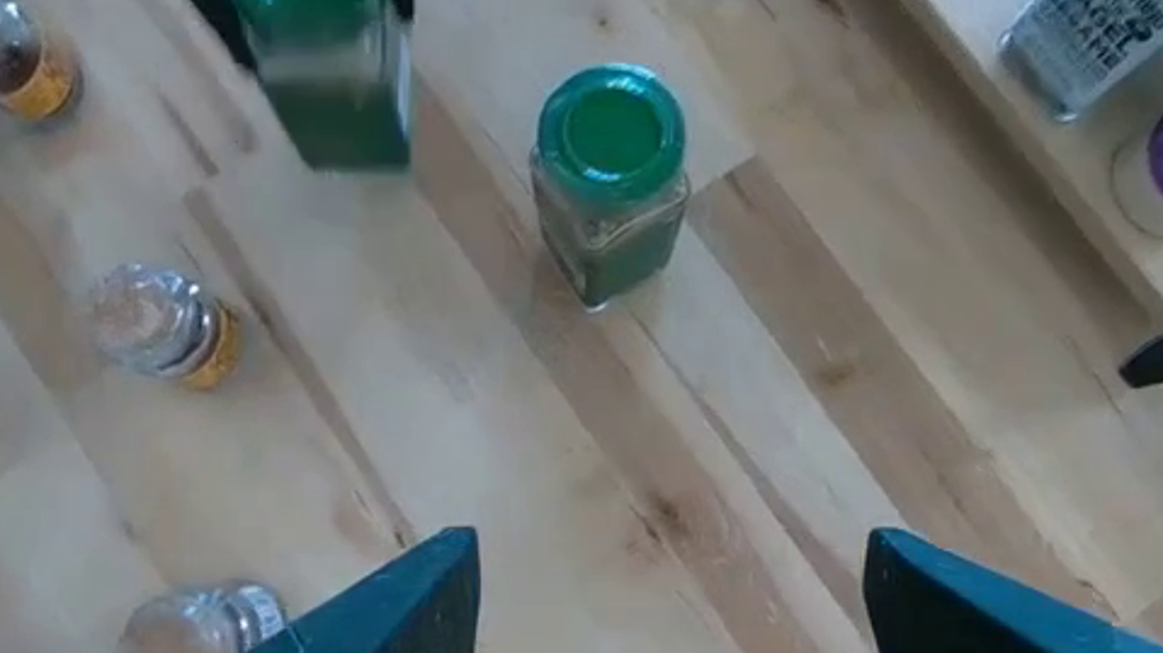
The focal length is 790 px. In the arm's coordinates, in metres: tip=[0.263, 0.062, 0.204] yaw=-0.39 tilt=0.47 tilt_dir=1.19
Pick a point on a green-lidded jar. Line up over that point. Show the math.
Green-lidded jar: pixel (613, 188)
Where the gripper would land: (631, 528)
Error right in the image ~ -0.008 m
Error up in the image ~ 0.102 m
Image right, in the arm's axes = (cos(yaw), sin(yaw)) = (cos(-0.39), sin(-0.39)) = (0.925, -0.380)
Image up, in the arm's axes = (-sin(yaw), cos(yaw)) = (0.380, 0.925)
Move = error right * image right + error up * image up = -0.008 * (0.925, -0.380) + 0.102 * (0.380, 0.925) = (0.031, 0.097) m
Target = tip + move = (0.263, 0.062) + (0.031, 0.097) = (0.294, 0.159) m
Distance to move = sqrt(0.031**2 + 0.097**2) = 0.102 m
Lined up before moving (within 0.02 m)? 0.102 >= 0.02, so no
